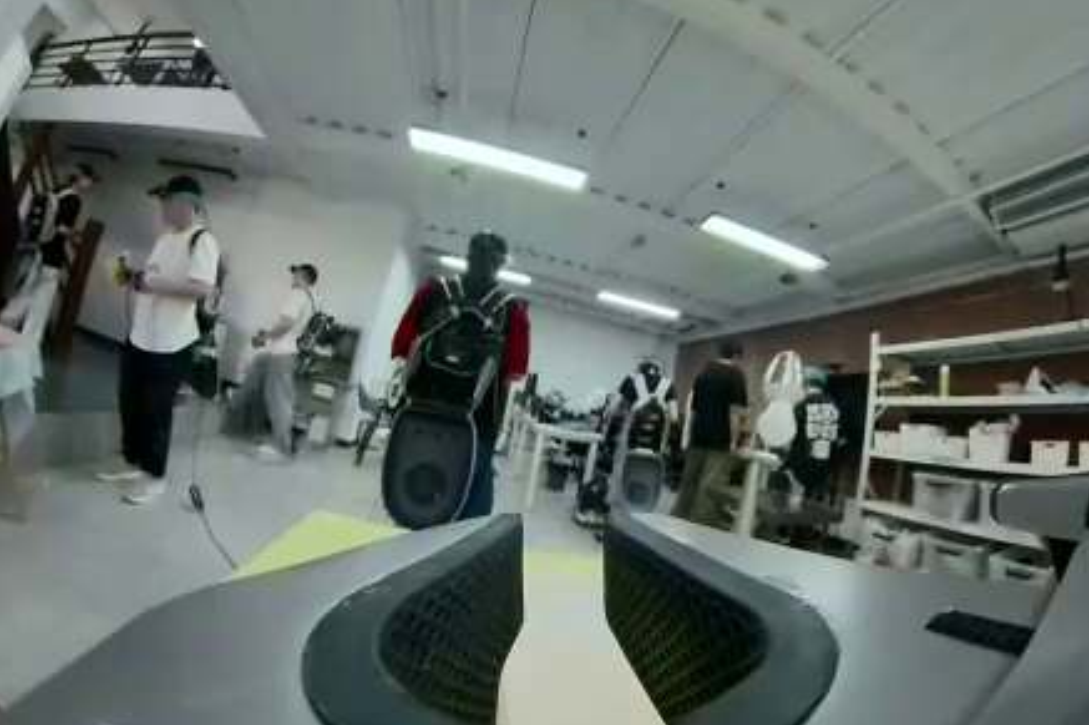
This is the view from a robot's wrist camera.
What's the actual width across the backpack at 454,362? (Unit: metres) Tell me briefly.

0.31 meters or so.

What's the camera's distance to the backpack at 454,362? (Unit: metres) Tell me briefly.

1.42 meters or so.

